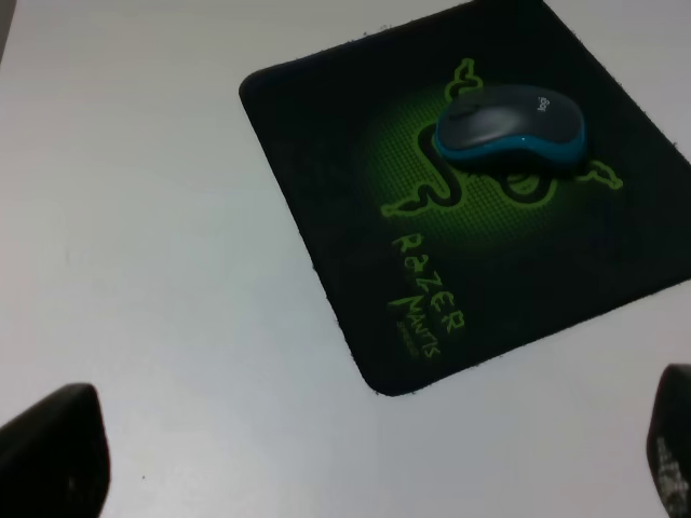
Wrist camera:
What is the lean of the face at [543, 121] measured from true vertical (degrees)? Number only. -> 71
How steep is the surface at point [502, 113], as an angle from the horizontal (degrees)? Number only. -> 17
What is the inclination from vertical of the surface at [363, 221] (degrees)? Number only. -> 89
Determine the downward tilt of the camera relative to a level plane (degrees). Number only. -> 58
